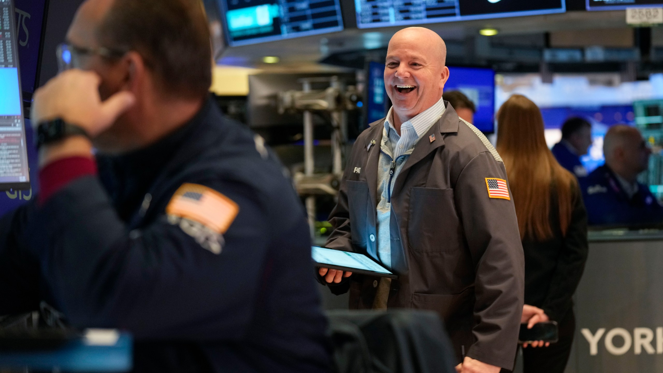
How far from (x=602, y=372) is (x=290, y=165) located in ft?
9.30

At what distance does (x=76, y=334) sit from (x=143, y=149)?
0.31 m

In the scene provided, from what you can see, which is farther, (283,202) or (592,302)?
(592,302)

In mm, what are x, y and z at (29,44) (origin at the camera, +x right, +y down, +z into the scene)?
(-963, -454, 2145)

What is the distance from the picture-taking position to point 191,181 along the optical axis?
3.23 ft

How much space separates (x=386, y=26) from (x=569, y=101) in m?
5.31

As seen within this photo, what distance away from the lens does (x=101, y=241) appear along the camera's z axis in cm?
88

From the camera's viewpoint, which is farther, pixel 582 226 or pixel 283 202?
pixel 582 226

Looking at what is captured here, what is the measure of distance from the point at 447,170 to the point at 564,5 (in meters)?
2.46

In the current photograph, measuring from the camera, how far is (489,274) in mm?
1920

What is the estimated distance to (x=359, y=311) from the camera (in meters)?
1.24

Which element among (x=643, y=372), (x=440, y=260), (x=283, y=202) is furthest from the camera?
(x=643, y=372)

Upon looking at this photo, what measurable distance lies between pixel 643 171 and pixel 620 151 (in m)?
1.05

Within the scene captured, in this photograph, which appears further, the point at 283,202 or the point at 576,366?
the point at 576,366

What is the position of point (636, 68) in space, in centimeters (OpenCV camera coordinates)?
(331, -128, 729)

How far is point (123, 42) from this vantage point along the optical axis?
1.01 metres

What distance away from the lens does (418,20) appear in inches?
167

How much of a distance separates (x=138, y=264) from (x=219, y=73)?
422 inches

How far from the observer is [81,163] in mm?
940

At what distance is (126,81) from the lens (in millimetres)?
1029

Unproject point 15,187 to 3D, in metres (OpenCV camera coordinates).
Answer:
(-0.82, 0.00, 1.75)

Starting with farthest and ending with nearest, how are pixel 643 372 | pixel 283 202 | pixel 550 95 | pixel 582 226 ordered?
pixel 550 95
pixel 643 372
pixel 582 226
pixel 283 202

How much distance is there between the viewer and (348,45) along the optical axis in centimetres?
497
